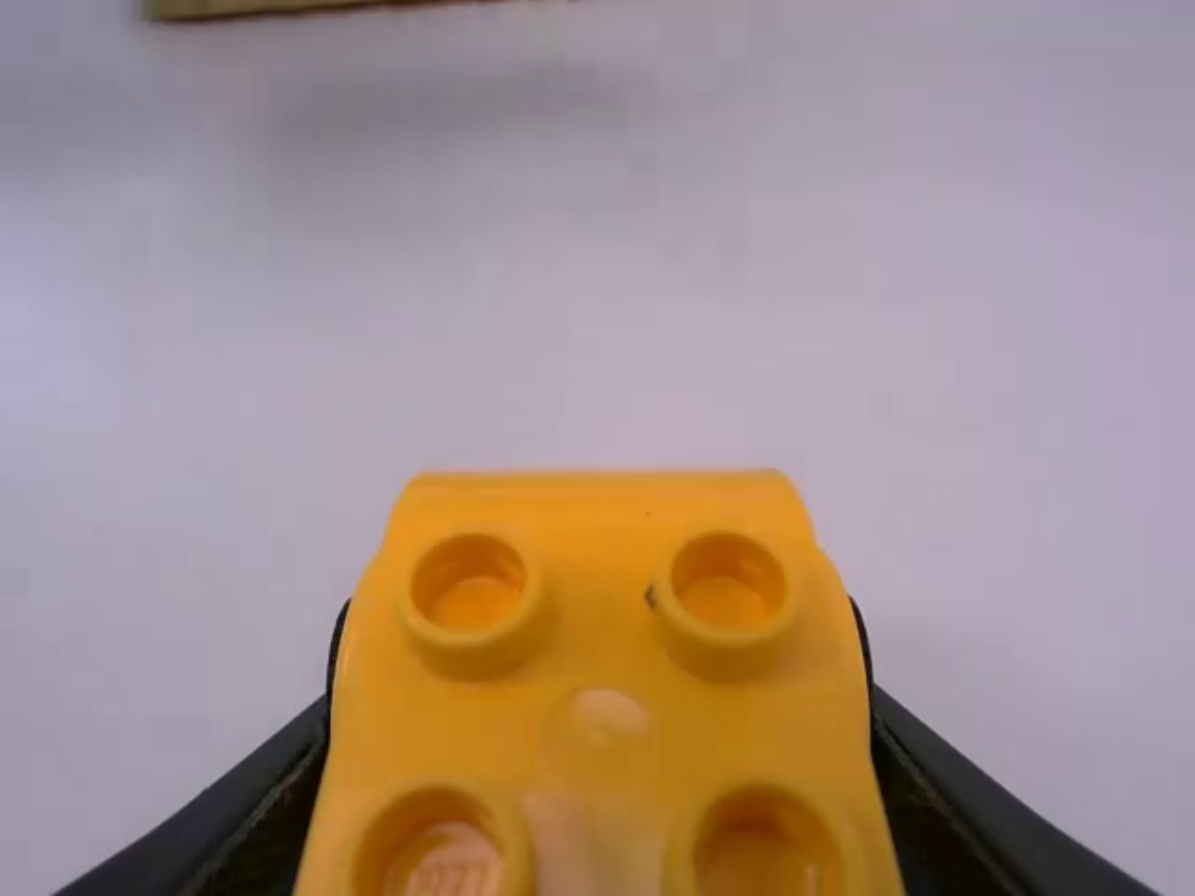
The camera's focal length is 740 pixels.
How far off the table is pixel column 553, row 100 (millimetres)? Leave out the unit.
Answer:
0
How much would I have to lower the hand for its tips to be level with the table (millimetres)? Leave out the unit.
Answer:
27
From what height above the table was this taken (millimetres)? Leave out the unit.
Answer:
121
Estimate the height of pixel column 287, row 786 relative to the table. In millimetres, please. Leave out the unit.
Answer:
54
